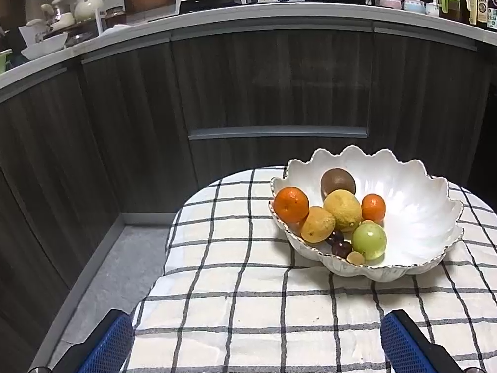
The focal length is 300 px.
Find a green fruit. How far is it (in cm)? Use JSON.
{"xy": [369, 240], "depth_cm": 36.6}
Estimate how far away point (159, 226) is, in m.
1.267
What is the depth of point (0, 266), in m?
0.588
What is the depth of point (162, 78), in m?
0.843
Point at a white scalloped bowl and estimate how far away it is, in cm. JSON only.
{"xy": [422, 207], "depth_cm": 43.7}
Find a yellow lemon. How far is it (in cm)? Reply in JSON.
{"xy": [342, 210], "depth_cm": 40.2}
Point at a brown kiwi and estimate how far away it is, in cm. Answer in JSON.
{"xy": [337, 182], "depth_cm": 46.0}
